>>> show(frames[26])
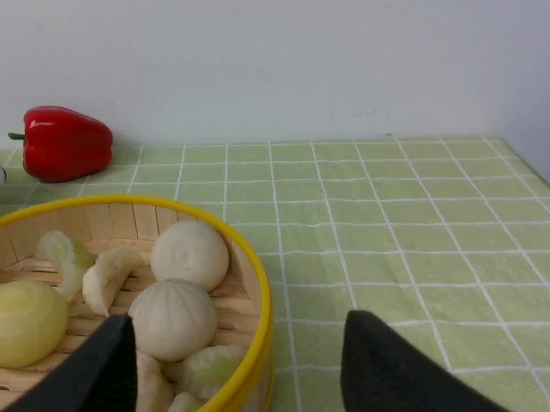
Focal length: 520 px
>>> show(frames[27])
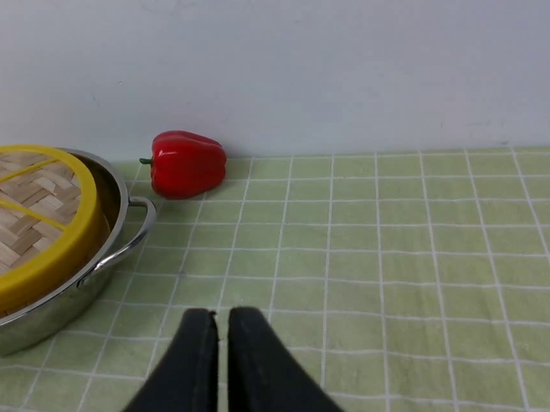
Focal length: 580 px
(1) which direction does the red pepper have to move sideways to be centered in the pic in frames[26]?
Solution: right
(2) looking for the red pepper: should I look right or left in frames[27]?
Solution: left
